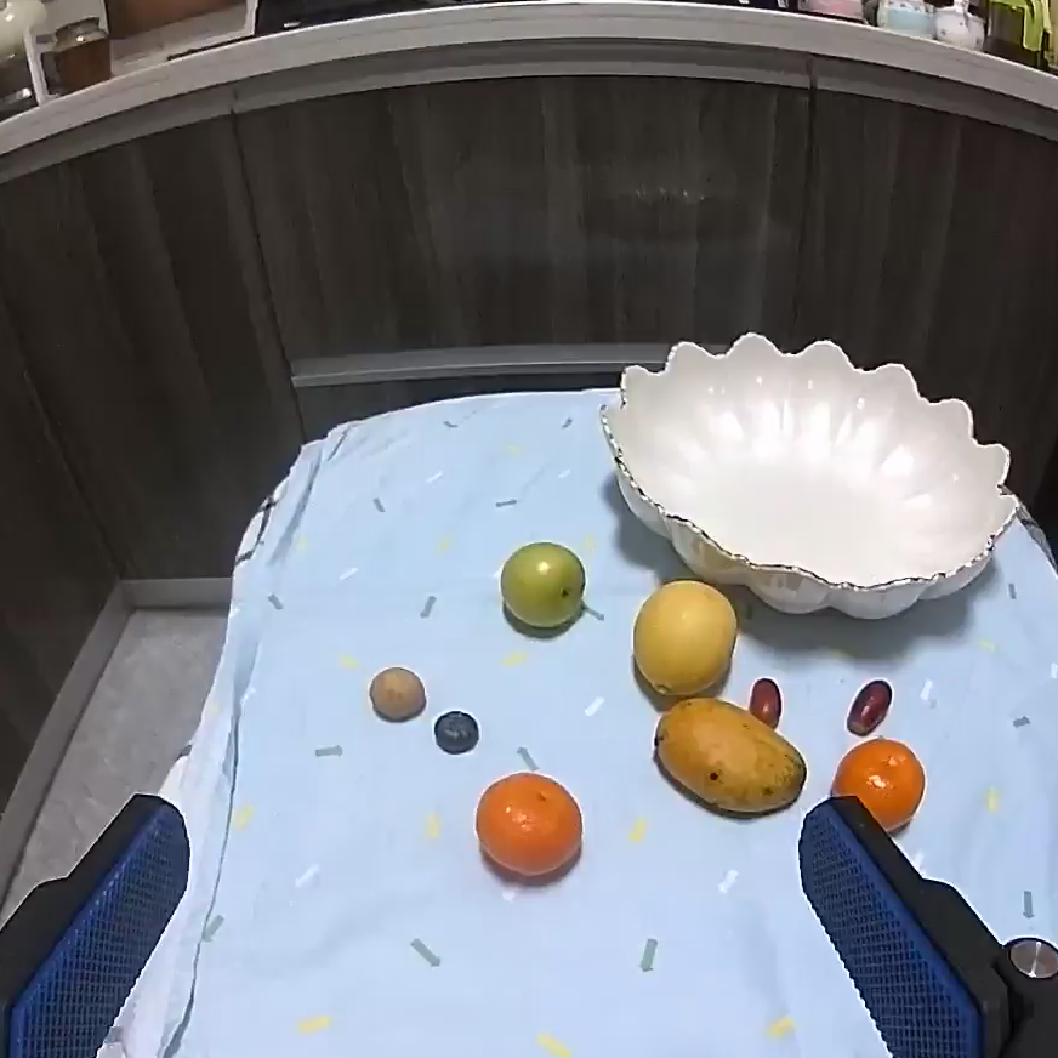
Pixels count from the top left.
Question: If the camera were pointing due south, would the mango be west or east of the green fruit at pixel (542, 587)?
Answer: West

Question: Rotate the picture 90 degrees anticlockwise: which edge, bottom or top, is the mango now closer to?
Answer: Top

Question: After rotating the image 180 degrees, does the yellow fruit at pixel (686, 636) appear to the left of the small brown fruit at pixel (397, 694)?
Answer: Yes

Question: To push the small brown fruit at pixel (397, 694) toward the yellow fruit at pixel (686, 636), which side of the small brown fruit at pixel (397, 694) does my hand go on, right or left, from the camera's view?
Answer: Left

